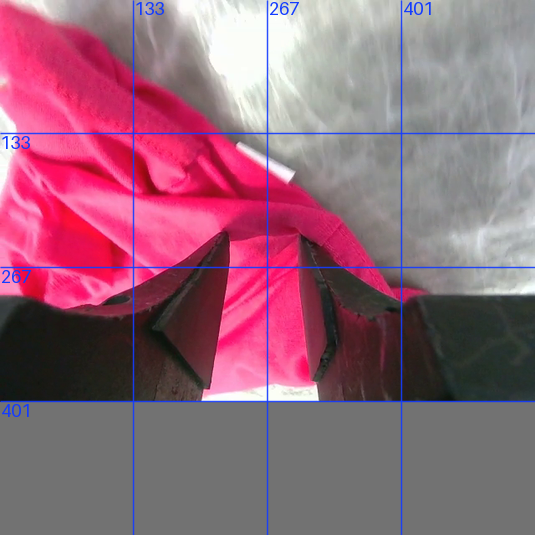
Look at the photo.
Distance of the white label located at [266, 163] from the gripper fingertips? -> 0.036 m
